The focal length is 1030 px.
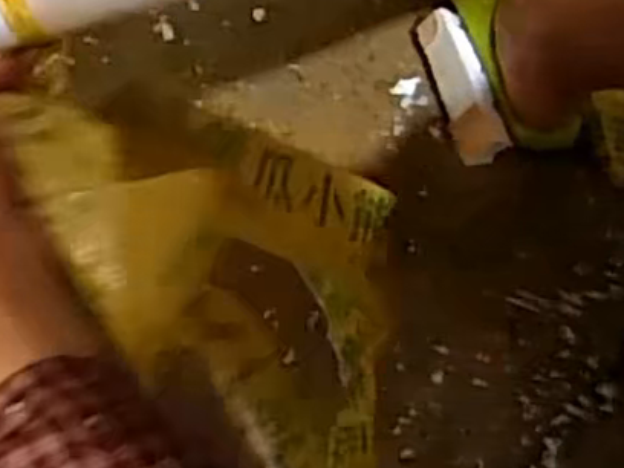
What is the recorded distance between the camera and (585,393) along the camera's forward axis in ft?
2.562

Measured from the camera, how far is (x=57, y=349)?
1.189ft

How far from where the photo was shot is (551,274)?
82.5 cm

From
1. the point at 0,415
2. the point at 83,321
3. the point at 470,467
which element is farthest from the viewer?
the point at 470,467

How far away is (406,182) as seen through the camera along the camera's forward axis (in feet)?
2.879

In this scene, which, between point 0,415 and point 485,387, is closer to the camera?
point 0,415

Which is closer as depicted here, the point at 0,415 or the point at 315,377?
the point at 0,415

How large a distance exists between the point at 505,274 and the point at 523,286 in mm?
18

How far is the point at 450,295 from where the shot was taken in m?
0.813

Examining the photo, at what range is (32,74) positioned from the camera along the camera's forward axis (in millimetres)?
430

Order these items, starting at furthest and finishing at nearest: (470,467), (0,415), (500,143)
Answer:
(500,143) > (470,467) > (0,415)

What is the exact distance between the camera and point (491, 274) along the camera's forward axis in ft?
2.699

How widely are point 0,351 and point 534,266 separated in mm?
558

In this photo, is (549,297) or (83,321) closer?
(83,321)

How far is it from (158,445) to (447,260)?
1.756 ft

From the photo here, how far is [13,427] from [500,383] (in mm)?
526

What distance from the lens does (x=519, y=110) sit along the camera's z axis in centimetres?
83.1

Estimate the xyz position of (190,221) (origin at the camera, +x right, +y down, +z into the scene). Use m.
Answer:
(-0.044, -0.005, 0.378)

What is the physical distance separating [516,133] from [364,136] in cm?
12.7

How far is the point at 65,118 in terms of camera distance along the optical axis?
39.1 centimetres

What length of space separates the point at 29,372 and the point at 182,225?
0.077 meters

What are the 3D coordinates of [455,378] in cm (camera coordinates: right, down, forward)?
(11.0, 11.1, 79.0)

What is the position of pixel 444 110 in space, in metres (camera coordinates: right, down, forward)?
(0.111, -0.103, 0.868)
